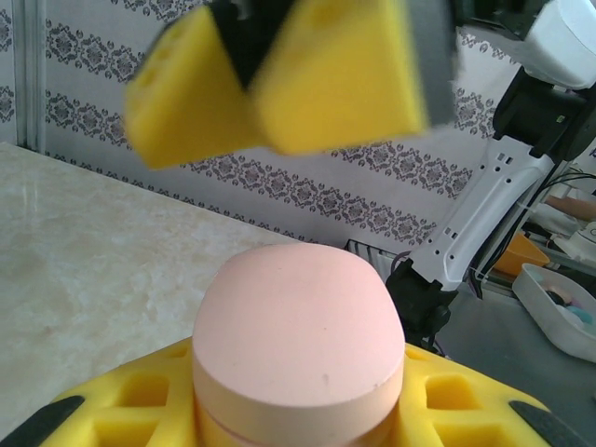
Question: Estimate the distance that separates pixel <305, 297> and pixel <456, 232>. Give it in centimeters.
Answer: I get 42.3 centimeters.

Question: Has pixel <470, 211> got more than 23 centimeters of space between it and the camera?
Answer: yes

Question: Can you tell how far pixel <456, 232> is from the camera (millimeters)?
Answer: About 448 millimeters from the camera.

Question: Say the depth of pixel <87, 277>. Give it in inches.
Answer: Close to 19.3 inches.

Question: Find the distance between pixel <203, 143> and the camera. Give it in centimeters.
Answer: Around 12.9 centimeters.

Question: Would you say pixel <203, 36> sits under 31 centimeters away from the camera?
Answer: yes

